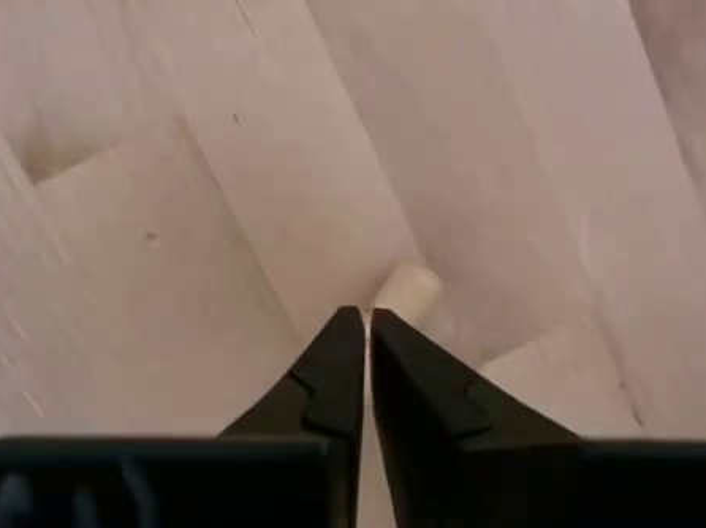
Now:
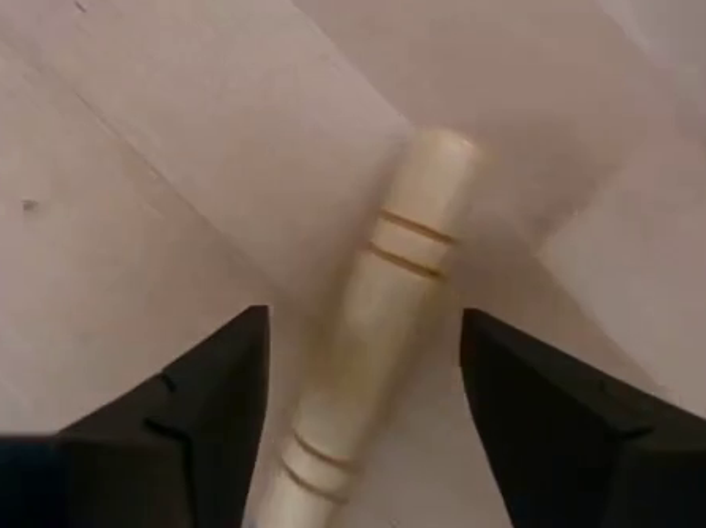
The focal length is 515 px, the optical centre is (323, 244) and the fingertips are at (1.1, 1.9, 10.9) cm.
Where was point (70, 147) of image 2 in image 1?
[194, 207]
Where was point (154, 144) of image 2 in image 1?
[252, 224]
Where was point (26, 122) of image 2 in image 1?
[170, 180]
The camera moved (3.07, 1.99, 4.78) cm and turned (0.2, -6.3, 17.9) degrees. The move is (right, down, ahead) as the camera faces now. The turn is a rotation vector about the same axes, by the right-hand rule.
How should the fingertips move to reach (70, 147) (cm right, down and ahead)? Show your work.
Same point in image 1: (194, 207)
Lens distortion: small
Corrected for the turn = (194, 207) rotated by (-0.2, 6.3, -17.9) degrees = (247, 241)
Disparity in x = 247 - 70 = 177 px
Pixels from centre = 247 - 323 = -76 px
Depth = (focal length * move right - pixels from centre * move ahead) / disparity = (515 * 3.07 - (-76) * 4.78) / 177 = (1581.05 - (-363.28)) / 177 = 1944.33 / 177 = 11.0 cm
Right of the camera = (x - centre x) * depth / focal length = (70 - 323) * 11.0 / 515 = -5.4 cm
Down from the camera = (y - centre y) * depth / focal length = (147 - 244) * 11.0 / 515 = -2.1 cm
Offset = (right, down, depth) - fingertips = (-5.4, -2.1, 11.0) - (1.1, 1.9, 10.9) = (-6.5, -4.0, 0.1) cm
Would closing now pinch that exact spot? no
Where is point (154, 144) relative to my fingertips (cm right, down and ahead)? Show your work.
Same point in image 1: (252, 224)
Lens distortion: small
Corrected for the turn = (252, 224) rotated by (-0.2, 6.3, -17.9) degrees = (306, 240)
Disparity in x = 306 - 154 = 152 px
Pixels from centre = 306 - 323 = -17 px
Depth = (focal length * move right - pixels from centre * move ahead) / disparity = (515 * 3.07 - (-17) * 4.78) / 152 = (1581.05 - (-81.26)) / 152 = 1662.31 / 152 = 10.9 cm
Right of the camera = (x - centre x) * depth / focal length = (154 - 323) * 10.9 / 515 = -3.6 cm
Down from the camera = (y - centre y) * depth / focal length = (144 - 244) * 10.9 / 515 = -2.1 cm
Offset = (right, down, depth) - fingertips = (-3.6, -2.1, 10.9) - (1.1, 1.9, 10.9) = (-4.7, -4.0, 0.0) cm
Would closing now pinch that exact spot? no
